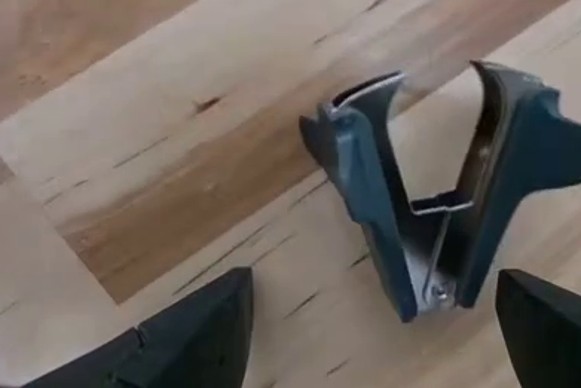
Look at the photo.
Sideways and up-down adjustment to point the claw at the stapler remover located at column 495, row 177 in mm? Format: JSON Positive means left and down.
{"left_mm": -23, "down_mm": -29}
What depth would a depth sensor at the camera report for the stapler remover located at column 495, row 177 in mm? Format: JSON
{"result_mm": 97}
